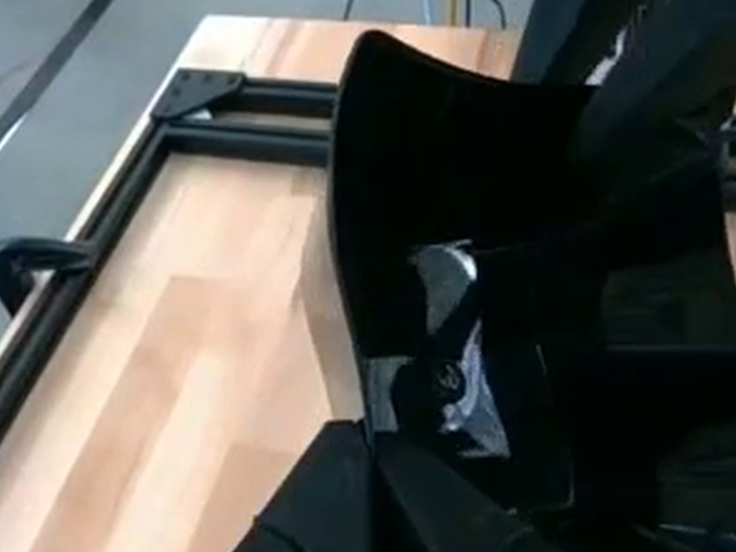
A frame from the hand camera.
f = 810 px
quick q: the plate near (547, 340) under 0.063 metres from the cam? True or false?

False.

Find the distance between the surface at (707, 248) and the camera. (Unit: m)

0.156 metres.

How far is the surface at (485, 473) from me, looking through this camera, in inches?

5.5 inches.

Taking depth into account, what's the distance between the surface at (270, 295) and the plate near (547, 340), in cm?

38.5 centimetres.

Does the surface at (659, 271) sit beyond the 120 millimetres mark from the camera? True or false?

True.

